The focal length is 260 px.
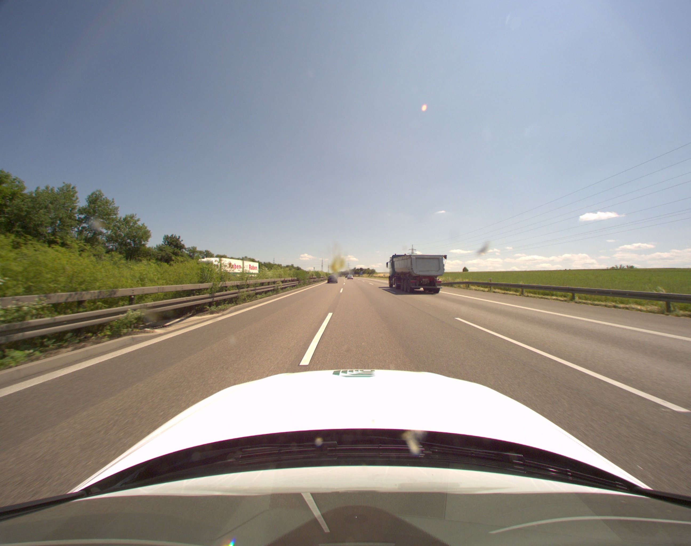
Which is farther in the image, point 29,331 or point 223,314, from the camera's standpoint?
point 223,314

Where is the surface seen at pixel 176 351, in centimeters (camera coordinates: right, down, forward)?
(-353, 160, 523)

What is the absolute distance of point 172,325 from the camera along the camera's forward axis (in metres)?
8.27

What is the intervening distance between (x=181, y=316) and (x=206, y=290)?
1.46 m

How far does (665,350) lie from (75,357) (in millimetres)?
11027

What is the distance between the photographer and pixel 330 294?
64.1 ft

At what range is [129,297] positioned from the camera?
7000mm

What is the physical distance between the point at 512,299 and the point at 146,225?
4844cm

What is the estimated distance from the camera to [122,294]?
6635 mm

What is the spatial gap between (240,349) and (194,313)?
571 cm

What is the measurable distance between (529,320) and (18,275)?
12140 millimetres

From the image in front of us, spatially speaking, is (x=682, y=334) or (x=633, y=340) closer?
(x=633, y=340)

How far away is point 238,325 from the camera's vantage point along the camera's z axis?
788 centimetres

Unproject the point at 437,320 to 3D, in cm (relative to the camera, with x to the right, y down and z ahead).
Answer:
(278, 154, 824)

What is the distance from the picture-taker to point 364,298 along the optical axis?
51.7ft

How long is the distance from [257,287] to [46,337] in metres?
10.4

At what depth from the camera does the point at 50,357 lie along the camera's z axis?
4426 millimetres

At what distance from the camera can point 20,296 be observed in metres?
4.59

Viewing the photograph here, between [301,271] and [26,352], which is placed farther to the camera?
[301,271]

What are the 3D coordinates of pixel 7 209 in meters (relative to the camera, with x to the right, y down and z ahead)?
(-32.75, -5.83, 24.69)

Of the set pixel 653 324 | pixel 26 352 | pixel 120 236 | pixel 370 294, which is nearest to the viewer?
pixel 26 352

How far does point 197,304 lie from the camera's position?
9.99 m

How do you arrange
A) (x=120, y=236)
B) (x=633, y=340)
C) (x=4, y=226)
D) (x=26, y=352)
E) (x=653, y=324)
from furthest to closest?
(x=120, y=236), (x=4, y=226), (x=653, y=324), (x=633, y=340), (x=26, y=352)
